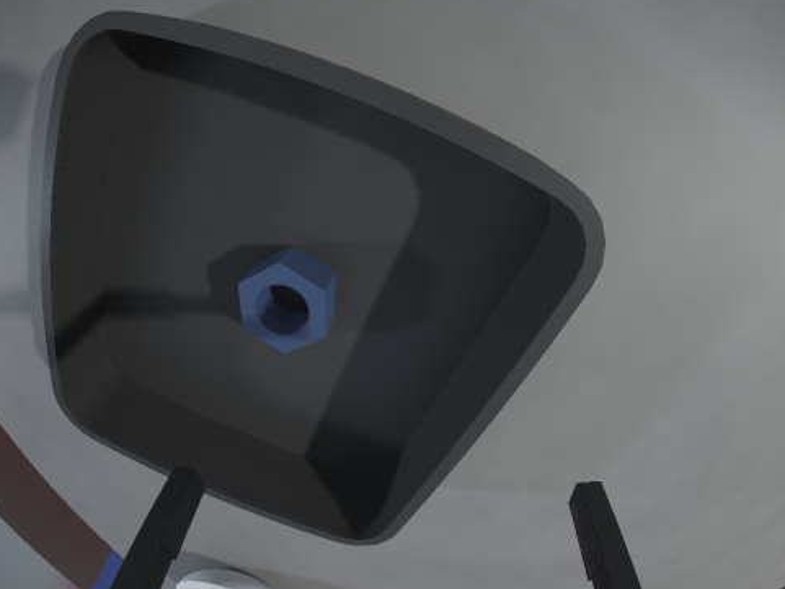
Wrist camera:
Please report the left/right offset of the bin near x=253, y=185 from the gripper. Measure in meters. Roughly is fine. 0.06 to the left
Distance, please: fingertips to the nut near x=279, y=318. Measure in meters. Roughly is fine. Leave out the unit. 0.11
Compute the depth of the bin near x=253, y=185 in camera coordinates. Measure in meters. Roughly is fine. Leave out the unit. 0.17
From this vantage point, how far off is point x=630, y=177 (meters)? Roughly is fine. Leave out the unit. 0.16
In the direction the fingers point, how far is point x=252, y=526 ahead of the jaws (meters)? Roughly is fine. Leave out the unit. 0.11
